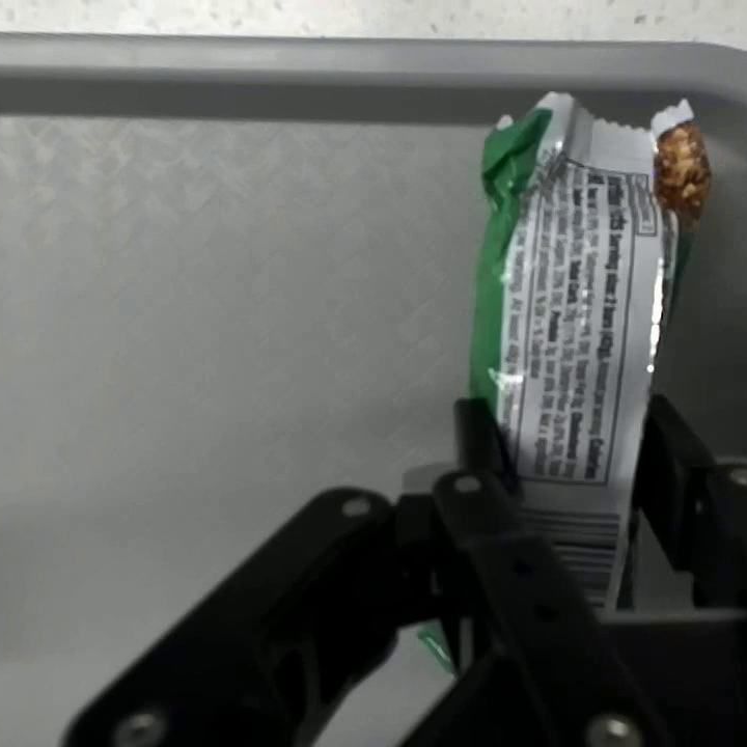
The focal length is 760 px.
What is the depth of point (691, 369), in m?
0.224
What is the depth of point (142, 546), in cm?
25.5
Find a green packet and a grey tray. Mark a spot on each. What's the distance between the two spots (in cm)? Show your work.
Green packet: at (596, 183), depth: about 14.7 cm
Grey tray: at (148, 226), depth: about 23.1 cm
Offset in the image plane: about 11.8 cm
Depth offset = 23.1 - 14.7 = 8.4 cm
Straight-line distance = sqrt(offset in the image plane^2 + depth offset^2) = sqrt(11.8^2 + 8.4^2) = 14.5 cm
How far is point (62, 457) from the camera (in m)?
0.251
